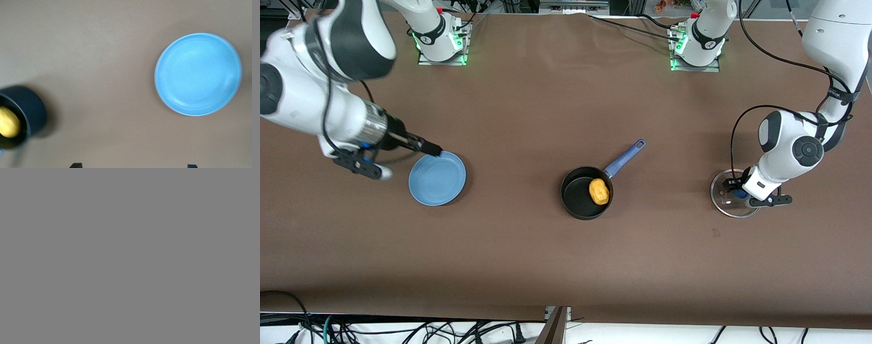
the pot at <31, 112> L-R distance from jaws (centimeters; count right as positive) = -29.7
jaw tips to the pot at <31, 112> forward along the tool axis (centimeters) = 31.4
